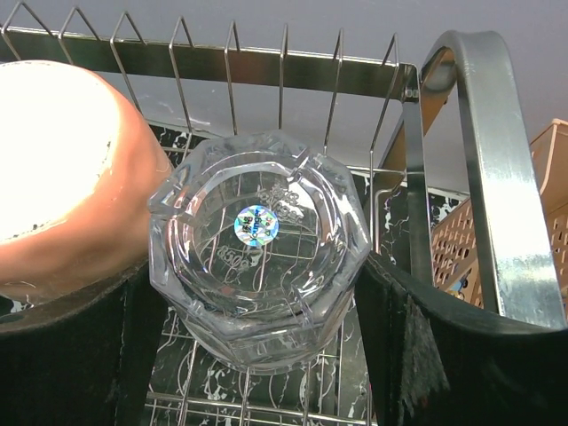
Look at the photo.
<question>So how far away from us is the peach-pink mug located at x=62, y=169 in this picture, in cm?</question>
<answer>10.5</answer>
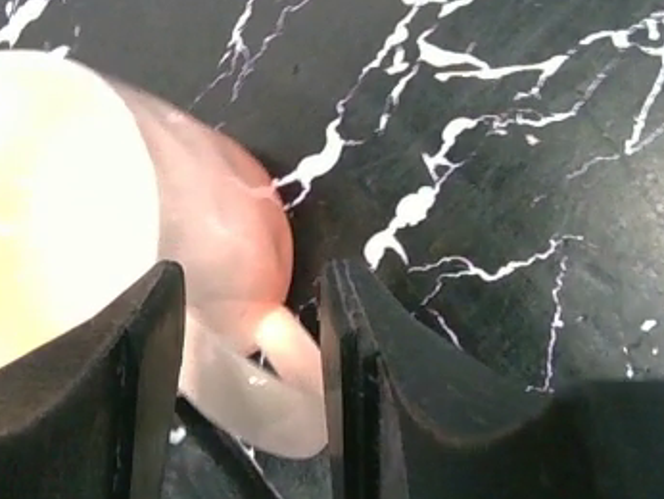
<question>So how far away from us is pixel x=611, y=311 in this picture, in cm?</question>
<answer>20.7</answer>
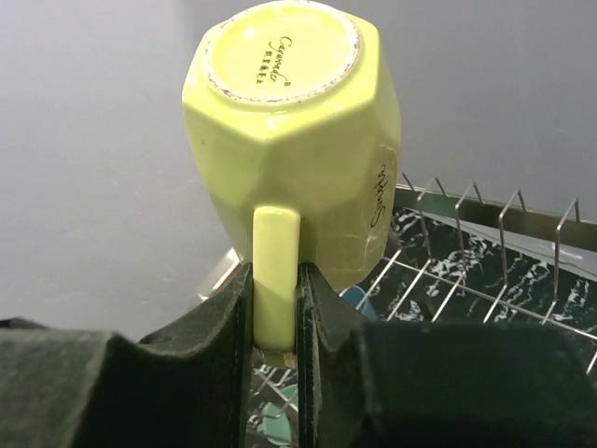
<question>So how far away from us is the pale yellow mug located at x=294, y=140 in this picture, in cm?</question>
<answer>9.9</answer>
